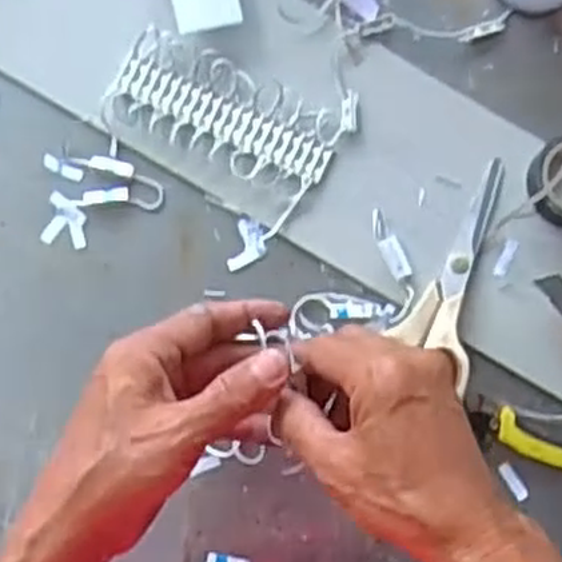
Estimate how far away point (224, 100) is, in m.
0.574
